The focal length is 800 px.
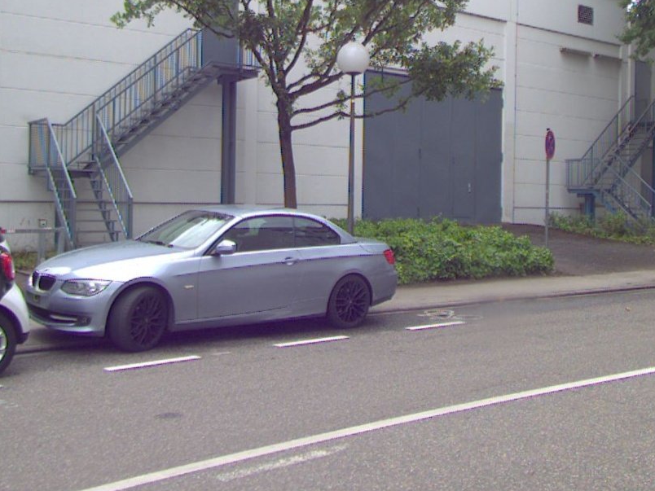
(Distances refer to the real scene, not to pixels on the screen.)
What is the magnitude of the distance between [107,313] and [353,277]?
335 cm

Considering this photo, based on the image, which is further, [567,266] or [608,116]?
[608,116]

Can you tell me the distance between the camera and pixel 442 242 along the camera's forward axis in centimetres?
1464

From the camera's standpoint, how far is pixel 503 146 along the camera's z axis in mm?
25734

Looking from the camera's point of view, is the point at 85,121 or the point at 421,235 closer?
the point at 421,235

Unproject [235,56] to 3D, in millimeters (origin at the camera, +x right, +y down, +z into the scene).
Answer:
(-2120, -4166, 18123)

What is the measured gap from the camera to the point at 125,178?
58.8 ft

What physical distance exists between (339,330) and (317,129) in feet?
42.6

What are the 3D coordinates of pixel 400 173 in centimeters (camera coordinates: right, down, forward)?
(211, -204, 2335)

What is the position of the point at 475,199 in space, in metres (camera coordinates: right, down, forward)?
(4.57, -1.39, 25.20)

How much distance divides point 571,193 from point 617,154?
82.2 inches

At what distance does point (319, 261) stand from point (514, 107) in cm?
1835

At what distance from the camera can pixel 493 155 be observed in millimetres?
25597

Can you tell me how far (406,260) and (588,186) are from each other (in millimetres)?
14459

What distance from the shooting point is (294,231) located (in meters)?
10.2

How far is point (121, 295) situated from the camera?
7.81 metres

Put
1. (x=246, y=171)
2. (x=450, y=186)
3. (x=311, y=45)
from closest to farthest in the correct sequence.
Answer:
1. (x=311, y=45)
2. (x=246, y=171)
3. (x=450, y=186)

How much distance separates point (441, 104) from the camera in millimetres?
24215

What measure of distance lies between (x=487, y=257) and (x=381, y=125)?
8.46 meters

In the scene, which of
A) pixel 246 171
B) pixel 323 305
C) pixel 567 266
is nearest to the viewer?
pixel 323 305

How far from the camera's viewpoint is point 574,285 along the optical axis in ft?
44.9

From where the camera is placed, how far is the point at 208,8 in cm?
1420

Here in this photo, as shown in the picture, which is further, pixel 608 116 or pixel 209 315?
pixel 608 116
